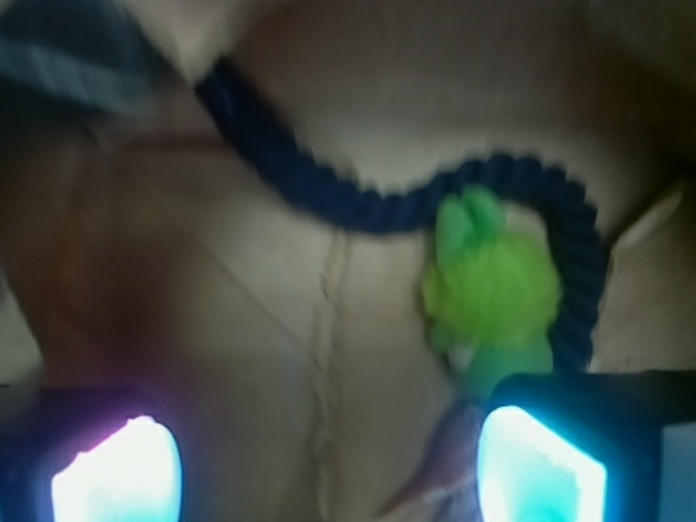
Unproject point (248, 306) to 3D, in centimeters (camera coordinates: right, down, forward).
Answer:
(-3.9, 1.8, 16.5)

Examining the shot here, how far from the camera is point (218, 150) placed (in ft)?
0.538

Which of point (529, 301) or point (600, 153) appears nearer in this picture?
point (529, 301)

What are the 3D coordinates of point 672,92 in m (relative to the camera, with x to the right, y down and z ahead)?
(0.113, -0.058, 0.145)

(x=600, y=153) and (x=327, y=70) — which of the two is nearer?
(x=327, y=70)

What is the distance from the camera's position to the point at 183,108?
0.504 ft

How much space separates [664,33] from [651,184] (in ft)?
0.286

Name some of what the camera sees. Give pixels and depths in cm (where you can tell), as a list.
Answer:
- fuzzy lime-green plush toy (490, 288): 14.1 cm
- dark blue rope (310, 187)
- shell (438, 470): 17.0 cm

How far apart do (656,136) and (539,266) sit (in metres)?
0.084

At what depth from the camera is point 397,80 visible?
0.153 meters

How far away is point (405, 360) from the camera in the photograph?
17.3 centimetres

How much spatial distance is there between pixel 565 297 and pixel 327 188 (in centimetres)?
10.2

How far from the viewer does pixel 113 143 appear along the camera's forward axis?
6.12 inches

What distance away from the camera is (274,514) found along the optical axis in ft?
0.532

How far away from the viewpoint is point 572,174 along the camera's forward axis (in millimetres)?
174

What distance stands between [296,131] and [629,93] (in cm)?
12.3

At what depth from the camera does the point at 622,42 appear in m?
0.121
